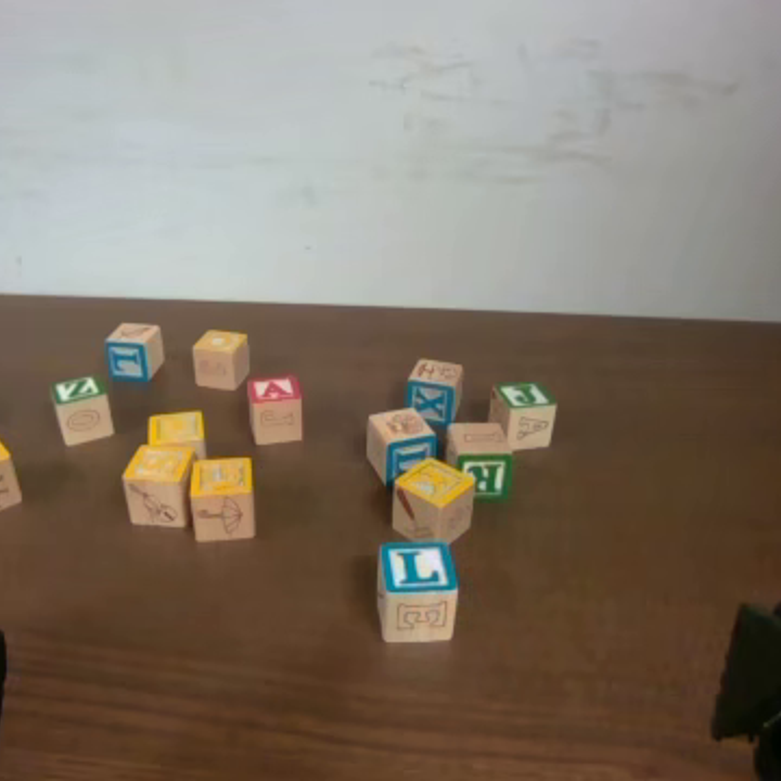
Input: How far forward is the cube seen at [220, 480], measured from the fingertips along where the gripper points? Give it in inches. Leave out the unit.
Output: 9.3
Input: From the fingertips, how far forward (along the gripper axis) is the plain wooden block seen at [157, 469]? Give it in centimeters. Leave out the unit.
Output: 24.4
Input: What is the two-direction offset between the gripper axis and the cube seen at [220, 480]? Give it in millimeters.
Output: left 56, then down 121
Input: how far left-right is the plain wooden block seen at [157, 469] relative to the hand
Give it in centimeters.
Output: left 9.0
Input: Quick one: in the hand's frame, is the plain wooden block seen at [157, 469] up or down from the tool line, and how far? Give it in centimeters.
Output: down 11.9
